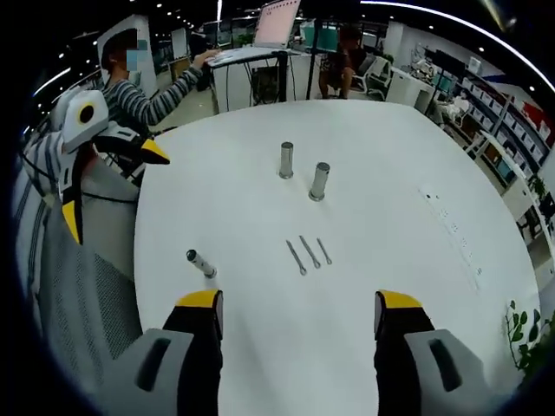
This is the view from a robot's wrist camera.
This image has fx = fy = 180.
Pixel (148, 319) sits 0.165 meters from the camera.
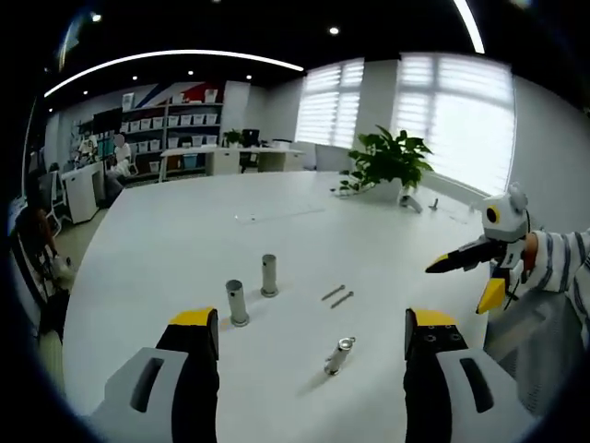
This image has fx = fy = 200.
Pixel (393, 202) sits 0.889 meters from the camera.
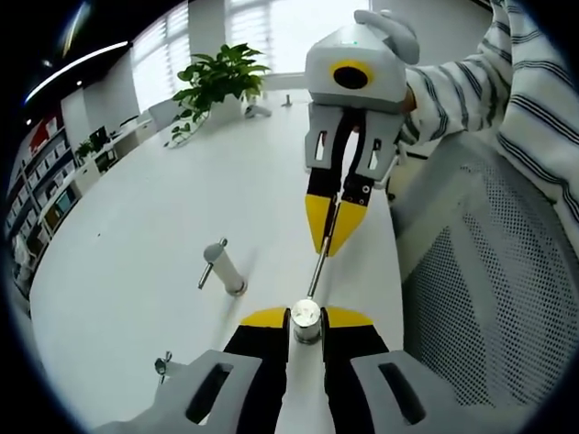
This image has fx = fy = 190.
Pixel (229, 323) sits 0.168 meters from the camera.
